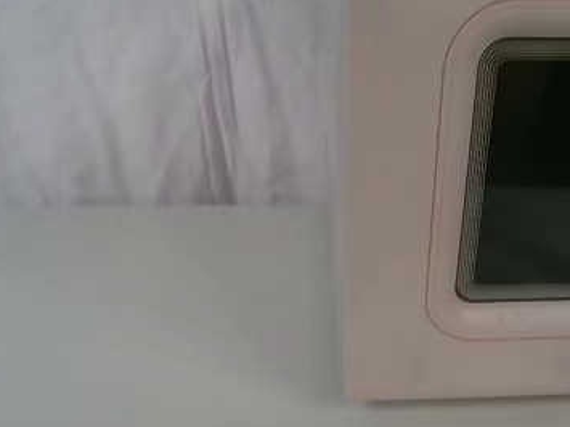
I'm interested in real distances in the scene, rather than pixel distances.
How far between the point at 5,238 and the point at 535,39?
47.5cm

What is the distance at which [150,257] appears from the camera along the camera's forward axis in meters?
0.530

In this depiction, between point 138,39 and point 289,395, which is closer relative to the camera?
point 289,395

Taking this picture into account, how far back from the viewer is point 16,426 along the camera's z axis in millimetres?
359

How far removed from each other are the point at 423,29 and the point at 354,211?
0.081 metres

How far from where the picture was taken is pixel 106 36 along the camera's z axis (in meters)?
0.626

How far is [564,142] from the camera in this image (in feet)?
0.887

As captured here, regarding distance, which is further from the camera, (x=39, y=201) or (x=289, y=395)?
(x=39, y=201)

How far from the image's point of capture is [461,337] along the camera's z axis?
30.9 cm

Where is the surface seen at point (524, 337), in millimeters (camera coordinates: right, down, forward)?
(121, 63, 309)

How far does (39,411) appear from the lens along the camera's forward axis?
368 mm

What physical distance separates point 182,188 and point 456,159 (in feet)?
1.470

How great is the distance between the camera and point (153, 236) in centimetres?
56.4

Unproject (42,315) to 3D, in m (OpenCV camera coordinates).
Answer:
(-0.169, 0.072, 0.459)

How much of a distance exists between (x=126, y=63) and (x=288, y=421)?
0.416 m

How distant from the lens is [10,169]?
682 mm

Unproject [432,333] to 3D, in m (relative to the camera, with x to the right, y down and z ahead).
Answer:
(0.073, 0.059, 0.308)

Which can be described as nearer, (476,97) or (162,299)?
(476,97)

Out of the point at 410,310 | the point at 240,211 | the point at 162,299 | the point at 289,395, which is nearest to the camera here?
the point at 410,310

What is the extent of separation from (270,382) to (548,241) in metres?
0.181

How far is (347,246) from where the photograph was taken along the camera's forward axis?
0.286m

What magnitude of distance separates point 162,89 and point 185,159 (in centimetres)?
7.3

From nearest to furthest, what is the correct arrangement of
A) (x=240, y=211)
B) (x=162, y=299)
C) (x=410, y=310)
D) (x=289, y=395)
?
1. (x=410, y=310)
2. (x=289, y=395)
3. (x=162, y=299)
4. (x=240, y=211)
